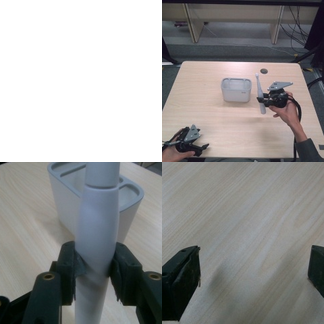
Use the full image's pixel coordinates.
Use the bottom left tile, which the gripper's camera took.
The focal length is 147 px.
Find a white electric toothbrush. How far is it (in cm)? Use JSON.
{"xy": [98, 233], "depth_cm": 7.8}
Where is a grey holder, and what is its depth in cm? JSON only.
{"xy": [71, 199], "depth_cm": 20.5}
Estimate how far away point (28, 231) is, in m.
0.298
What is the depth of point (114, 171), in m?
0.068
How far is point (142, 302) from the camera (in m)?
0.069
